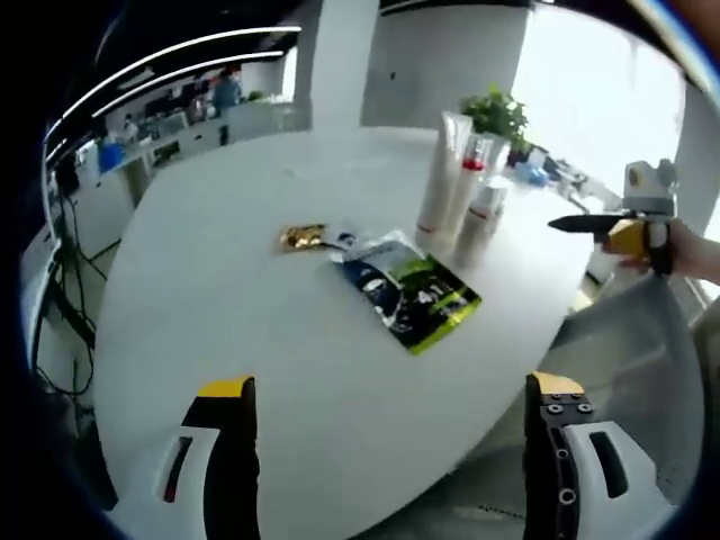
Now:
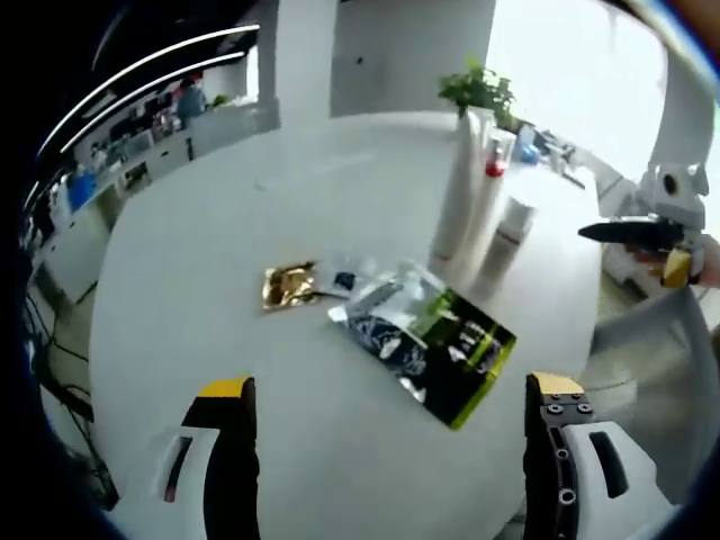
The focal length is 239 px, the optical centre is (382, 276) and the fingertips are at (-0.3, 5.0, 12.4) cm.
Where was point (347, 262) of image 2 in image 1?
[350, 228]
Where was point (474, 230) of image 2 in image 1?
[454, 212]
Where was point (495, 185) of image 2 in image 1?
[473, 177]
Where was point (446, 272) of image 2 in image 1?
[430, 244]
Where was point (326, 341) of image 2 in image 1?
[324, 278]
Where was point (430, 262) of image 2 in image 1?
[415, 234]
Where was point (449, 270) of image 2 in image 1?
[432, 242]
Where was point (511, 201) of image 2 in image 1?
[483, 186]
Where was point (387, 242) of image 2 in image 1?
[385, 219]
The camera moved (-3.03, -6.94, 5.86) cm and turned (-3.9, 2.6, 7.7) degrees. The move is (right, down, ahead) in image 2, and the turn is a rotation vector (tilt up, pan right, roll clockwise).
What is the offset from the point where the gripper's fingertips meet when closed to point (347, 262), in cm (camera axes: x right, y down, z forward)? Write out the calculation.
Match in image 1: (350, 228)
Lens distortion: small
Corrected for the turn = (350, 228) rotated by (3.9, -2.6, -7.7) degrees = (331, 216)
Disparity in y = 216 - 262 = -46 px
Pixels from centre = 216 - 276 = -60 px
Depth = (focal length * move down - pixels from centre * move ahead) / disparity = (239 * (-6.94) - (-60) * 5.86) / (-46) = (-1658.66 - (-351.6)) / (-46) = -1307.06 / (-46) = 28.4 cm
Right of the camera = (x - centre x) * depth / focal length = (347 - 382) * 28.4 / 239 = -4.2 cm
Down from the camera = (y - centre y) * depth / focal length = (262 - 276) * 28.4 / 239 = -1.7 cm
Offset = (right, down, depth) - fingertips = (-4.2, -1.7, 28.4) - (-0.3, 5.0, 12.4) = (-3.9, -6.7, 16.0) cm
Would closing now pinch that exact spot? no
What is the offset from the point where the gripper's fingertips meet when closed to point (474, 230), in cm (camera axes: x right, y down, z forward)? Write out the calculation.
Match in image 1: (454, 212)
Lens distortion: small
Corrected for the turn = (454, 212) rotated by (3.9, -2.6, -7.7) degrees = (433, 187)
Disparity in y = 187 - 230 = -43 px
Pixels from centre = 187 - 276 = -89 px
Depth = (focal length * move down - pixels from centre * move ahead) / disparity = (239 * (-6.94) - (-89) * 5.86) / (-43) = (-1658.66 - (-521.54)) / (-43) = -1137.12 / (-43) = 26.4 cm
Right of the camera ~ 10.9 cm
Down from the camera ~ -5.5 cm
Offset = (right, down, depth) - fingertips = (10.9, -5.5, 26.4) - (-0.3, 5.0, 12.4) = (11.2, -10.5, 14.0) cm
Would closing now pinch that exact spot? no
